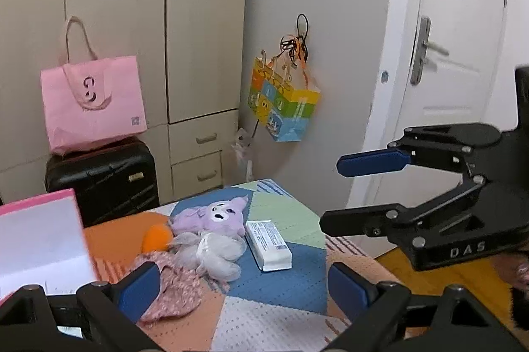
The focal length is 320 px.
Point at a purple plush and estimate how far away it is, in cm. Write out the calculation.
Pixel: (221, 217)
Edges: (174, 216), (243, 216)
Span in pixels = 243 - 174 = 69 px
Actual span: about 10.0 cm
Depth = focal length * actual span / span in pixels = 320 * 10.0 / 69 = 46.4 cm
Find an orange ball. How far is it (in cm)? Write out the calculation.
Pixel: (158, 236)
Edges: (143, 238), (173, 238)
Span in pixels = 173 - 143 = 30 px
Actual span: about 3.9 cm
Depth = focal length * actual span / span in pixels = 320 * 3.9 / 30 = 41.6 cm
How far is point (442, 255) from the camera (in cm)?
12.6
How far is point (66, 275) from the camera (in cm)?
35.6
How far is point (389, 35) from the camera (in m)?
0.69
